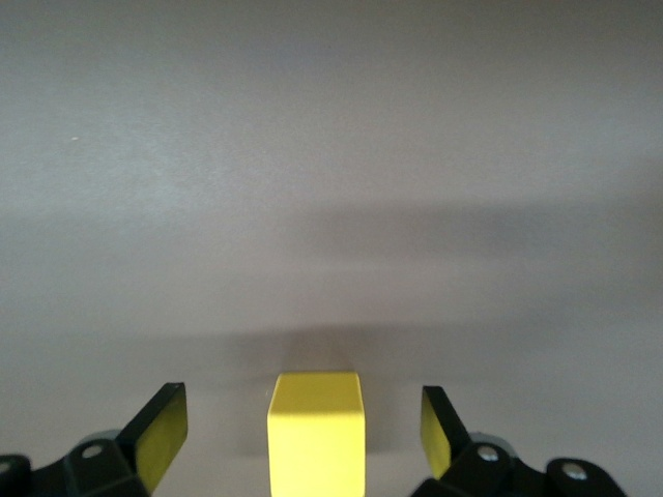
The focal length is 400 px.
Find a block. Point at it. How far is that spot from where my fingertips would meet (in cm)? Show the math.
Where the fingertips would meet: pixel (307, 396), depth ≈ 16.4 cm
Block: pixel (317, 435), depth ≈ 19.9 cm
Ahead = object depth − fingertip depth = 19.9 − 16.4 = 3.5 cm
Right of the fingertips ≈ 0.3 cm
Down from the fingertips ≈ 3.3 cm
Distance = √(ahead² + right² + down²) = √(3.5² + 0.3² + 3.3²) = 4.8 cm
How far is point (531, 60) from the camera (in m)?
0.223
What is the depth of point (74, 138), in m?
0.228
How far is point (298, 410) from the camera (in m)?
0.205
